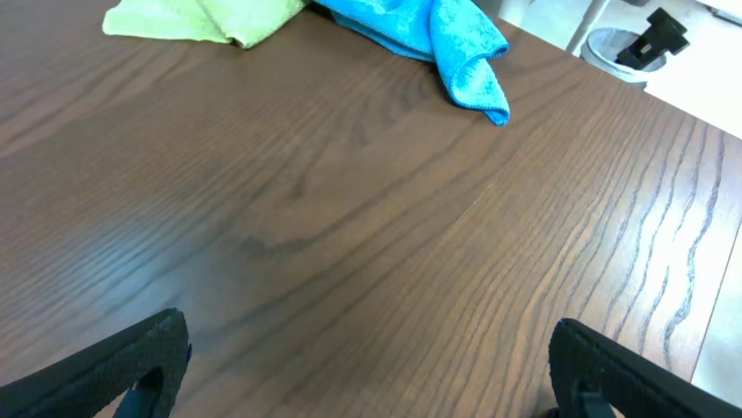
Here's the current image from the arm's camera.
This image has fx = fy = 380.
The planar move that aligns the end effector with the blue cloth at pixel x=442, y=33 is sixty-six millimetres to the right and seventy-four millimetres up.
The left/right displacement of the lime-green cloth at pixel x=217, y=21 relative to the tool tip is one hundred forty-eight millimetres to the left.
The approach-axis offset between the TCP and the lime-green cloth at pixel x=217, y=21 is three hundred thirty millimetres.
